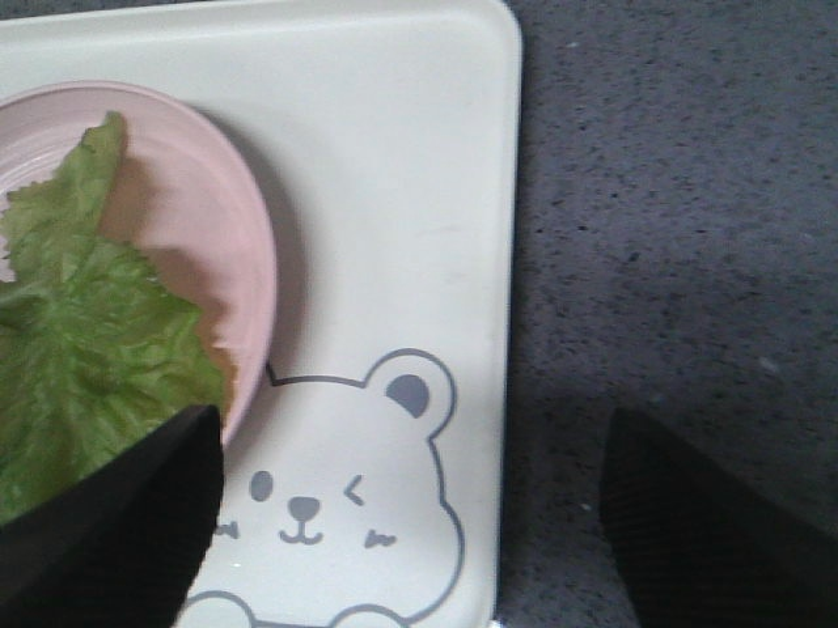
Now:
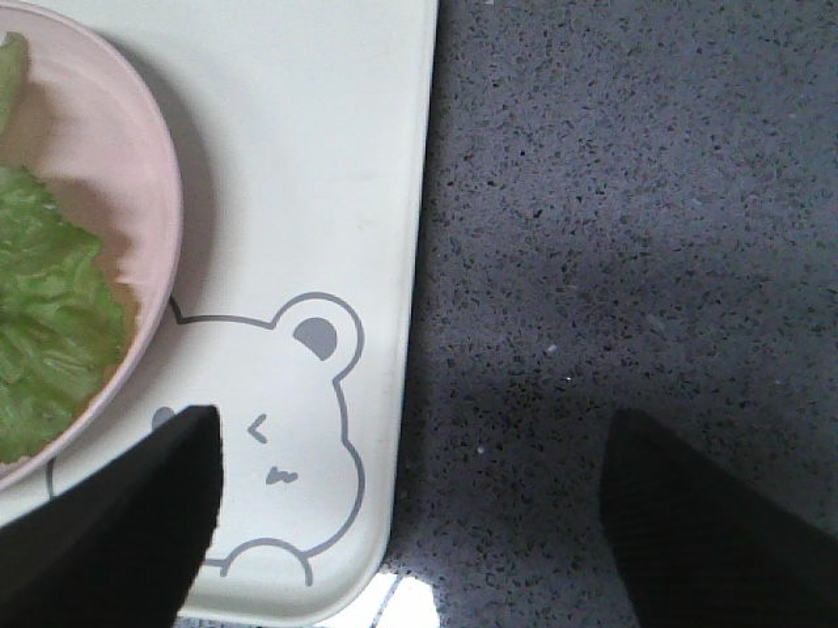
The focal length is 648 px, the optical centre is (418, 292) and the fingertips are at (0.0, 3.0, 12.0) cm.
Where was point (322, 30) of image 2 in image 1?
[405, 87]
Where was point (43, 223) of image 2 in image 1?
[147, 295]
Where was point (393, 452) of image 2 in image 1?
[495, 511]
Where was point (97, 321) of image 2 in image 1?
[197, 387]
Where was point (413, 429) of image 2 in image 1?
[513, 488]
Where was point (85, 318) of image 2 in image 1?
[186, 385]
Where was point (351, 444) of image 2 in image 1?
[449, 505]
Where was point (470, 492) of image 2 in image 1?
[577, 553]
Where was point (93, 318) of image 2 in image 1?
[193, 384]
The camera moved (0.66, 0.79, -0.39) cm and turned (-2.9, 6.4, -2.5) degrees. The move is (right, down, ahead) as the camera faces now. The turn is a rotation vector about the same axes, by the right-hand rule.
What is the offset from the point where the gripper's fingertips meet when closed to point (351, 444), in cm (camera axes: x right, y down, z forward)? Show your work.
Match in image 1: (449, 505)
Lens distortion: small
With the camera's turn undone = (449, 505) rotated by (2.9, -6.4, 2.5) degrees = (368, 469)
Disparity in y = 469 - 444 = 25 px
Pixels from centre = 469 - 292 = 177 px
Depth = (focal length * move down - pixels from centre * move ahead) / disparity = (648 * 0.79 - 177 * (-0.39)) / 25 = (511.92 - (-69.03)) / 25 = 580.95 / 25 = 23.2 cm
Right of the camera = (x - centre x) * depth / focal length = (351 - 418) * 23.2 / 648 = -2.4 cm
Down from the camera = (y - centre y) * depth / focal length = (444 - 292) * 23.2 / 648 = 5.4 cm
Offset = (right, down, depth) - fingertips = (-2.4, 5.4, 23.2) - (0.0, 3.0, 12.0) = (-2.4, 2.4, 11.2) cm
Between the fingers? no
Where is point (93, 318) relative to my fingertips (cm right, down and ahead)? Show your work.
Match in image 1: (193, 384)
Lens distortion: small
With the camera's turn undone = (193, 384) rotated by (2.9, -6.4, 2.5) degrees = (107, 342)
Disparity in y = 342 - 318 = 24 px
Pixels from centre = 342 - 292 = 50 px
Depth = (focal length * move down - pixels from centre * move ahead) / disparity = (648 * 0.79 - 50 * (-0.39)) / 24 = (511.92 - (-19.5)) / 24 = 531.42 / 24 = 22.1 cm
Right of the camera = (x - centre x) * depth / focal length = (93 - 418) * 22.1 / 648 = -11.1 cm
Down from the camera = (y - centre y) * depth / focal length = (318 - 292) * 22.1 / 648 = 0.9 cm
Offset = (right, down, depth) - fingertips = (-11.1, 0.9, 22.1) - (0.0, 3.0, 12.0) = (-11.1, -2.1, 10.1) cm
Between the fingers? no
